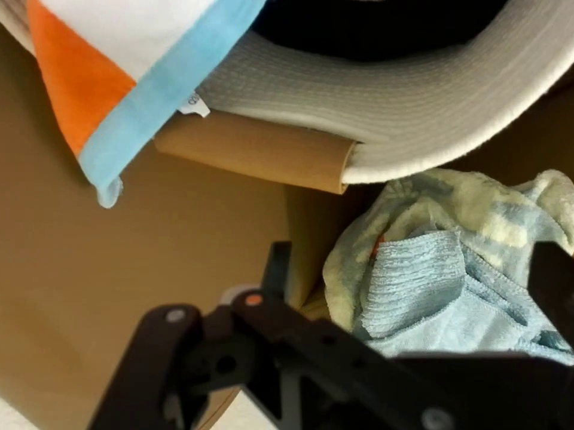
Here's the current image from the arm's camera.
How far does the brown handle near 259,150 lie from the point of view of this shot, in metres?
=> 0.249
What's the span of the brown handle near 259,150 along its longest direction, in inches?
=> 4.4
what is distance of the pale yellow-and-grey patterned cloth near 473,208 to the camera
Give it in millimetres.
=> 343
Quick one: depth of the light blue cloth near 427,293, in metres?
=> 0.351
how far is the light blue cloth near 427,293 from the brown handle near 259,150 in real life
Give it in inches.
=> 7.3
